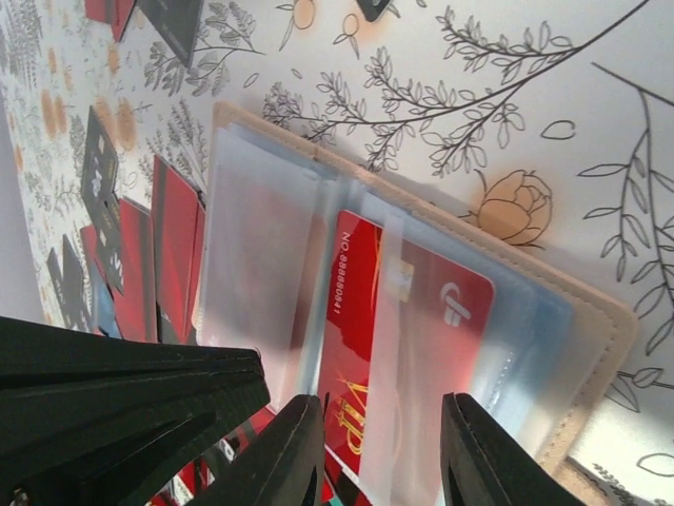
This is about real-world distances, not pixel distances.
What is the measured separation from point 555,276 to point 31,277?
70.6 cm

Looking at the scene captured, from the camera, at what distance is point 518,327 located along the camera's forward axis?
9.4cm

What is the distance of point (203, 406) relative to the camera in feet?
0.420

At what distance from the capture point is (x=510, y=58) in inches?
3.72

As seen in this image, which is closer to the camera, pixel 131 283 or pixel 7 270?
pixel 131 283

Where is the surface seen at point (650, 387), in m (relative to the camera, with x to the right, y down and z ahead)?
(0.062, 0.027, 0.084)

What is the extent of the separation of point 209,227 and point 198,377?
72mm

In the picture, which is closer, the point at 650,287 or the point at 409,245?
the point at 650,287

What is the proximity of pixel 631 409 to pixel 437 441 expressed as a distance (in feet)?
0.160

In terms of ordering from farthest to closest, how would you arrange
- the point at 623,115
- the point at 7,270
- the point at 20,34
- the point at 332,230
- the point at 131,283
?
1. the point at 7,270
2. the point at 20,34
3. the point at 131,283
4. the point at 332,230
5. the point at 623,115

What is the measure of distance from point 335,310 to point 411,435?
4.3 centimetres

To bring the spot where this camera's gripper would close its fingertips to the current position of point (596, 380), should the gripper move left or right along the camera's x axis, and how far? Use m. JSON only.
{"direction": "right", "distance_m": 0.044}

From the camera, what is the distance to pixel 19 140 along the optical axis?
0.529 meters

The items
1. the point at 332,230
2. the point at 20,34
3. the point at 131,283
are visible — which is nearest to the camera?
the point at 332,230

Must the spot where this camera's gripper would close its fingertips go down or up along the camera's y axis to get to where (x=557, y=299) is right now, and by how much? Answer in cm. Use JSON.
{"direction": "up", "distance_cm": 2.5}

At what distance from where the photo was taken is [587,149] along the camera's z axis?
86 millimetres

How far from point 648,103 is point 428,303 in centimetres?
6.2

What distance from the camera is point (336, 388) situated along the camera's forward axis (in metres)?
0.148

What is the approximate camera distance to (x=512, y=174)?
99 millimetres

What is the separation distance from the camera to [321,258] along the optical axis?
0.464 ft

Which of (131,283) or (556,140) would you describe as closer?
(556,140)

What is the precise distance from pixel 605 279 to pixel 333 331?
0.082m

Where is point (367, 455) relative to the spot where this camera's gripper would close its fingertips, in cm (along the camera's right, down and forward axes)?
(-0.1, 2.9, 4.8)

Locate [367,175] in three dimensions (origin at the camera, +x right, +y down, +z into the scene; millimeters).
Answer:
(9, -23, 132)

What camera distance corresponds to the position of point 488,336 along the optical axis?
0.100m

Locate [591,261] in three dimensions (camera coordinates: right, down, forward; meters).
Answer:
(0.053, 0.002, 0.089)

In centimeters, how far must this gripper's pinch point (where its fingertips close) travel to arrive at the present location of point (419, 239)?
4.3
